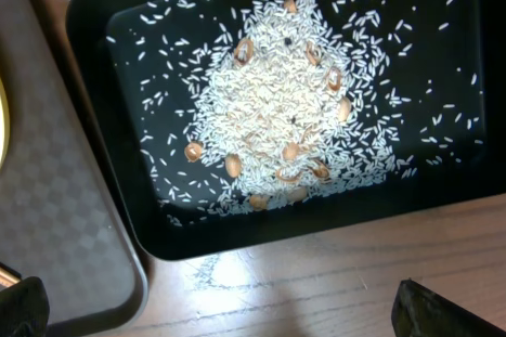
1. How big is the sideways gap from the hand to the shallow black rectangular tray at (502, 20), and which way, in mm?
Right: 179 millimeters
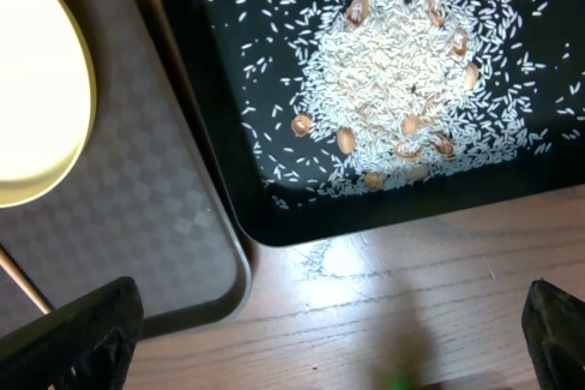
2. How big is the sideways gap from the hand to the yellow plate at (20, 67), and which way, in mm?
Left: 212 millimeters
